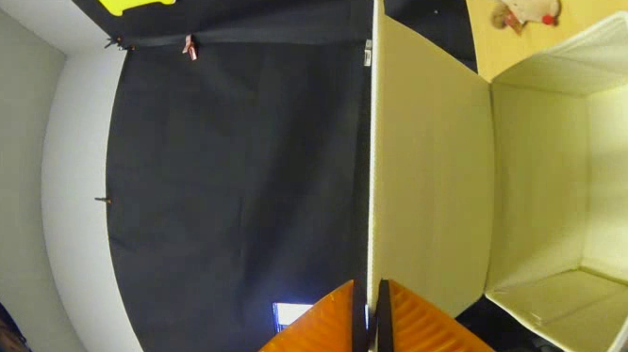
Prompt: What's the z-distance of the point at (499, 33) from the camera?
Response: 50.1 cm

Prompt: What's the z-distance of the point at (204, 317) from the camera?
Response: 105.5 cm

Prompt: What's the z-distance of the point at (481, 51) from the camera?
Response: 59.3 cm

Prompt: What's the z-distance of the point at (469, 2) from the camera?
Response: 61.0 cm

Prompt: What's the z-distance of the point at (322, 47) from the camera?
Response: 104.8 cm

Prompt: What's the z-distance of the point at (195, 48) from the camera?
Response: 110.3 cm

